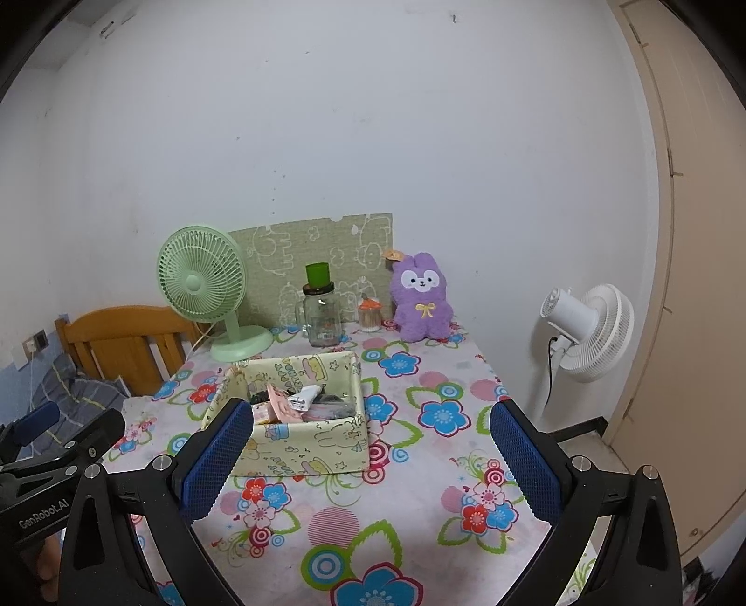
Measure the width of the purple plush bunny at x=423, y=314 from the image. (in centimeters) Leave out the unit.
12.1
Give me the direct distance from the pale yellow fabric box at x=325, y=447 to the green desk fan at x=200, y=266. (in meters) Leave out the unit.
0.422
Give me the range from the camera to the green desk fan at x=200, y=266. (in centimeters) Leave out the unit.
48.8
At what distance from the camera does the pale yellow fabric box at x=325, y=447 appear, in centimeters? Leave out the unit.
29.9
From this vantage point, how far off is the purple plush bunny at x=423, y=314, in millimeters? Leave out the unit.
630
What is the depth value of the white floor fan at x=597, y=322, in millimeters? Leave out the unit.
586
